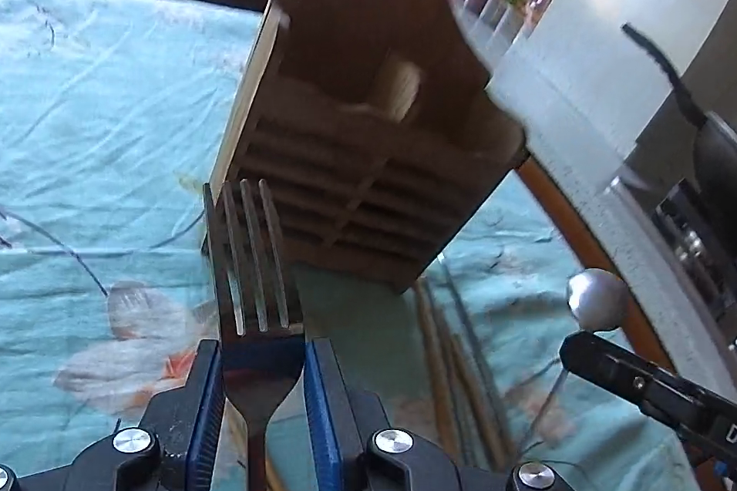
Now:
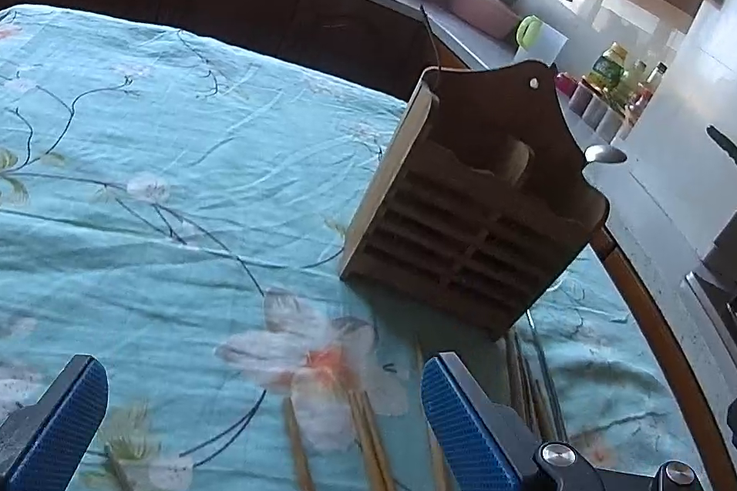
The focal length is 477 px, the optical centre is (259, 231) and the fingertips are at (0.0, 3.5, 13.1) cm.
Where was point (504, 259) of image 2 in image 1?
[399, 208]
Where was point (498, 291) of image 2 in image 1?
[396, 243]
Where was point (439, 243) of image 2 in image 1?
[314, 199]
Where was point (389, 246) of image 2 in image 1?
[254, 209]
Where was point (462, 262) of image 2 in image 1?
[347, 217]
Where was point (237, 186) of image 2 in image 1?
[71, 158]
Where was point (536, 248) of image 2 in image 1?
[439, 192]
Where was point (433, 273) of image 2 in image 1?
[313, 233]
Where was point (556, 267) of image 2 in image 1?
[466, 210]
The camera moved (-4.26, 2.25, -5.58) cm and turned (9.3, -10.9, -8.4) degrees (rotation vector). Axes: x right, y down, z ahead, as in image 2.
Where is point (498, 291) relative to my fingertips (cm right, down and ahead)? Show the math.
In image 1: (396, 243)
Lens distortion: too large to triangulate
Depth ~ 30.6 cm
Right of the camera ~ 16.9 cm
Down from the camera ~ 4.3 cm
Offset = (right, down, depth) - fingertips = (16.9, 4.3, 30.6) - (0.0, 3.5, 13.1) = (16.9, 0.8, 17.5) cm
If I closed now, would that point be between the fingertips? no
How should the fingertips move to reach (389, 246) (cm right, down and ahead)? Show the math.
In image 1: (254, 209)
Lens distortion: small
Corrected for the turn = (254, 209) rotated by (-9.3, 10.9, 8.4) degrees = (343, 293)
Parallax in y = 293 - 246 = 47 px
Pixels from centre = 293 - 231 = 62 px
Depth = (focal length * move down - pixels from centre * move ahead) / parallax = (477 * 2.25 - 62 * (-5.58)) / 47 = (1073.25 - (-345.96)) / 47 = 1419.21 / 47 = 30.2 cm
Right of the camera ~ 8.4 cm
Down from the camera ~ 0.9 cm
Offset = (right, down, depth) - fingertips = (8.4, 0.9, 30.2) - (0.0, 3.5, 13.1) = (8.4, -2.6, 17.1) cm
If I closed now, would that point be between the fingertips? no
